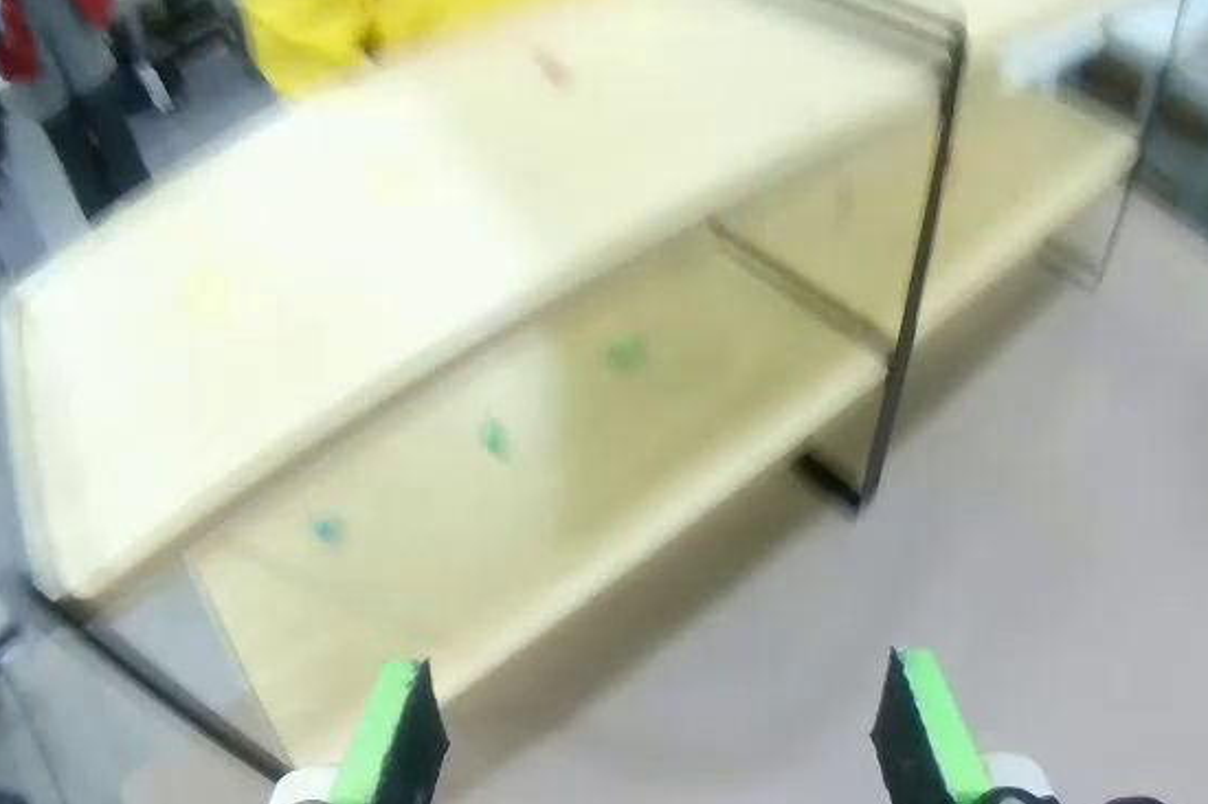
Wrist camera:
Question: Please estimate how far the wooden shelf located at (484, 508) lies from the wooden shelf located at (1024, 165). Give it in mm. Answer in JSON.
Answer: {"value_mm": 503}

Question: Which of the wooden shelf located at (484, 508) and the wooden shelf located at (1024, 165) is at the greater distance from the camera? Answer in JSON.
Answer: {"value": "wooden shelf located at (1024, 165)"}

